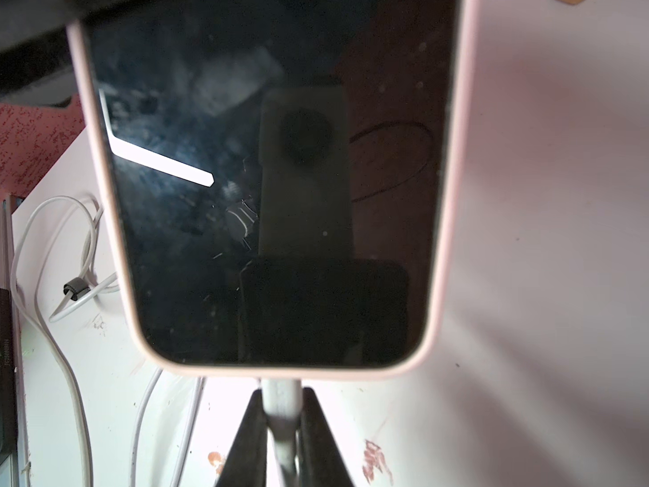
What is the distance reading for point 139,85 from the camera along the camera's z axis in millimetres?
54

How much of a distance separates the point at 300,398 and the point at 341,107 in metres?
0.069

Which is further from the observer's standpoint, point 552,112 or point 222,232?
point 552,112

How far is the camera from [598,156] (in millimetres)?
166

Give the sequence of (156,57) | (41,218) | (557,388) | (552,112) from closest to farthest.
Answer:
(156,57) → (557,388) → (552,112) → (41,218)

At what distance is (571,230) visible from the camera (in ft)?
0.520

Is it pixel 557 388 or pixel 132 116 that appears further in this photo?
pixel 557 388

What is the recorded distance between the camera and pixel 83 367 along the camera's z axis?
9.24 inches

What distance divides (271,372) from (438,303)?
4.0cm

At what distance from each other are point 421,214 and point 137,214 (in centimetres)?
6.1

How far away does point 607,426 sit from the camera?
0.433 feet

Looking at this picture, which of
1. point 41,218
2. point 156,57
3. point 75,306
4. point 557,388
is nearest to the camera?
point 156,57

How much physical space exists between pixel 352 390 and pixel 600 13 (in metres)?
0.240

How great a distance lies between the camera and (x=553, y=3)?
204 mm

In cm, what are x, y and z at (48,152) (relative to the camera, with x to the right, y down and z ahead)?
(-47.9, -14.8, 44.9)

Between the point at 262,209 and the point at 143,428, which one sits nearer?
the point at 262,209

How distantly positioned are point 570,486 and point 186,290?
0.513ft

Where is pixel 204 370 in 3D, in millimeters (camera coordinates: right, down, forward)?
(-30, 29, 71)

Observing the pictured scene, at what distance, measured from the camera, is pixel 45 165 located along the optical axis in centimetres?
45.6

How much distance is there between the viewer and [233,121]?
5.8 centimetres

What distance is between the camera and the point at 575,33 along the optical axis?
0.631 ft

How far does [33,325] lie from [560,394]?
43.4 centimetres

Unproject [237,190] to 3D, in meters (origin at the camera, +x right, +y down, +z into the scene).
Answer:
(-0.019, -0.011, 0.061)
